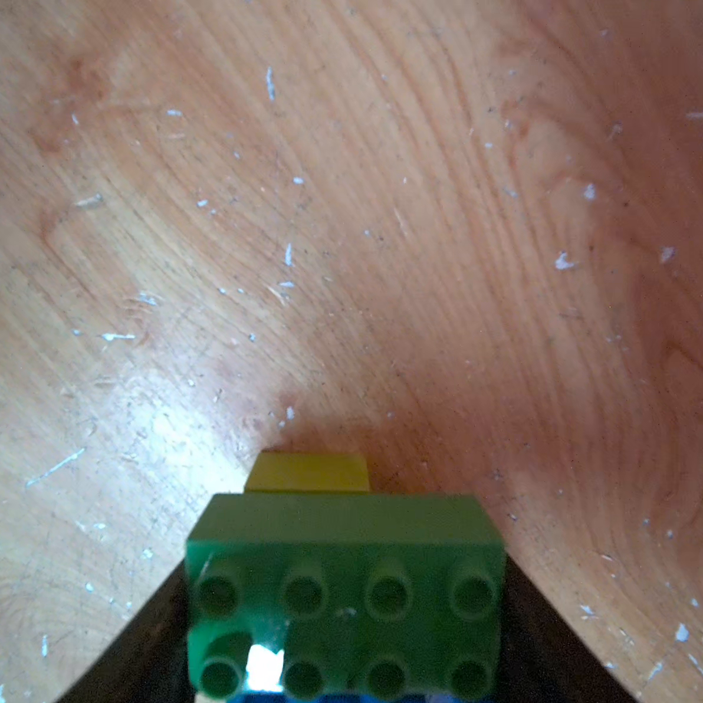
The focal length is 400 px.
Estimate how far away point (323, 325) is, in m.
0.114
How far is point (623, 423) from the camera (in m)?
0.118
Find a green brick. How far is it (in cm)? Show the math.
Pixel: (356, 581)
Endpoints: (190, 596), (499, 597)
Size in the image = sqrt((499 - 190)^2 + (597 - 596)^2) = 309 px
Real size ≈ 5.4 cm
Distance = focal length * real size / size in the image = 400 * 5.4 / 309 = 7.0 cm
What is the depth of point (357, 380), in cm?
11.6
